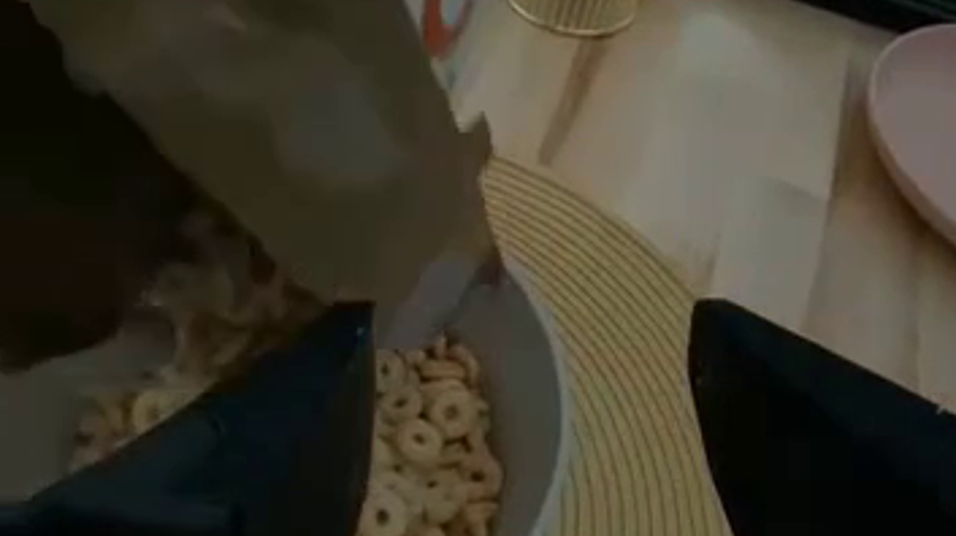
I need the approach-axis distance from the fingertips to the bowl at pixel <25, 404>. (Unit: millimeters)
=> Still 121 millimeters.
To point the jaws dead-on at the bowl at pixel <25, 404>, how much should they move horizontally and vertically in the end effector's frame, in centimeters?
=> In the gripper frame, pointing the fingers straight at the bowl at pixel <25, 404> calls for a shift of 14.0 centimeters to the left and 8.9 centimeters down.
